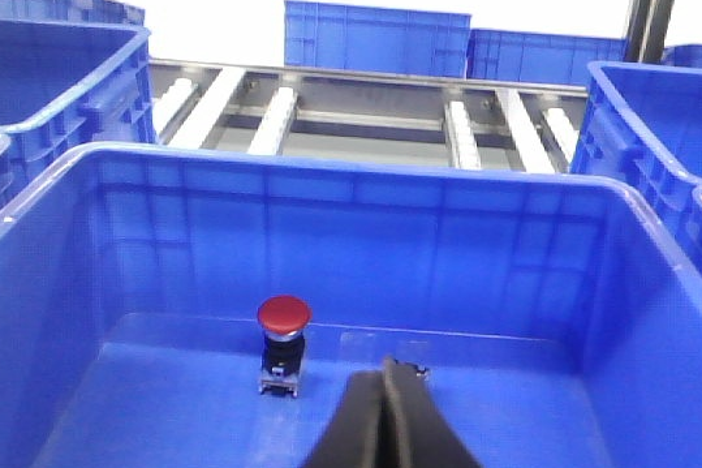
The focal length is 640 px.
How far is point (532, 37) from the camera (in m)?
1.806
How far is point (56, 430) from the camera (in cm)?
45.8
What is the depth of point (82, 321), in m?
0.496
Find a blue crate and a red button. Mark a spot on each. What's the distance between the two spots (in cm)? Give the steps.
Blue crate: pixel (327, 34), depth ≈ 146.7 cm
Red button: pixel (284, 314), depth ≈ 47.1 cm
Gap in the image plane ≈ 52.5 cm
Depth gap = 146.7 − 47.1 = 99.6 cm
Straight-line distance = √(gap in the image plane² + depth gap²) = √(52.5² + 99.6²) = 112.6 cm
